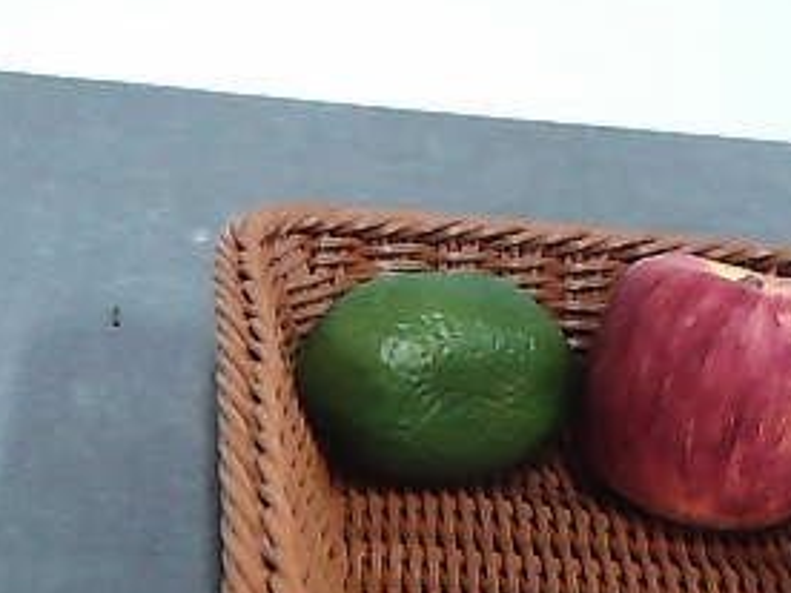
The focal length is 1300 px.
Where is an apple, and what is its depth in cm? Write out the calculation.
Position in the image: (726, 379)
Endpoints: (698, 522), (749, 270)
Size in the image = sqrt((749 - 698)^2 + (522 - 270)^2) = 257 px
Actual size: about 6.7 cm
Distance = focal length * actual size / size in the image = 1300 * 6.7 / 257 = 33.9 cm
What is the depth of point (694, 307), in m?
0.33
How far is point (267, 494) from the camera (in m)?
0.26
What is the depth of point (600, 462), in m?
0.36
